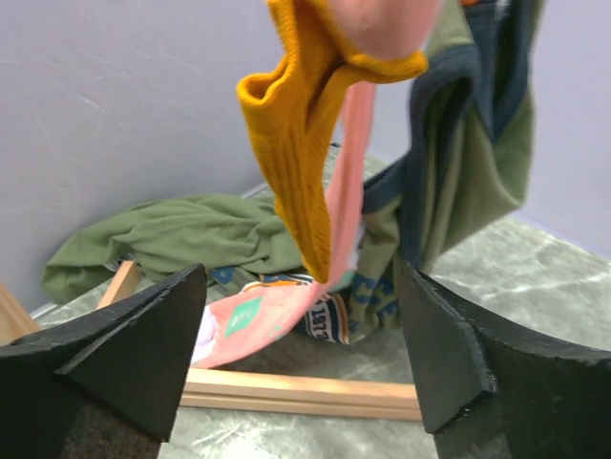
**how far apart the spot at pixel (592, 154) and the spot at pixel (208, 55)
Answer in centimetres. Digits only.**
46.0

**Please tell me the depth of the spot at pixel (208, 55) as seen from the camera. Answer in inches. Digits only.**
17.6

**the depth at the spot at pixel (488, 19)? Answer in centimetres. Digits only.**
19.5

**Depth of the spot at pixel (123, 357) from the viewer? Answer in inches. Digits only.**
3.4

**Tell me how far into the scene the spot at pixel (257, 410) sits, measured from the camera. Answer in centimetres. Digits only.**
31.1

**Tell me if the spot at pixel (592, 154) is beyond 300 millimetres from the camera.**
Yes.

